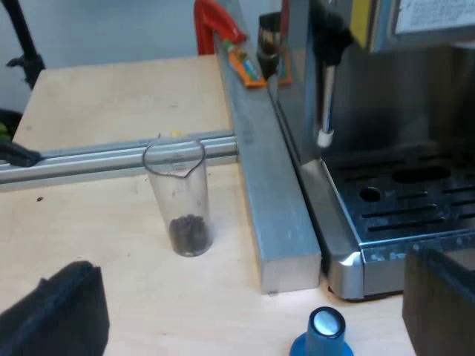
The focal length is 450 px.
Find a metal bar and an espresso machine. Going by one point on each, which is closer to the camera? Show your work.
Metal bar: at (116, 159), depth ≈ 49.9 cm
Espresso machine: at (375, 110), depth ≈ 41.8 cm
Comparison: 41.8 < 49.9
Answer: espresso machine
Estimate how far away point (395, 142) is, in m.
0.447
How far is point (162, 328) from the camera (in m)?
0.380
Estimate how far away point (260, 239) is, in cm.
38.0
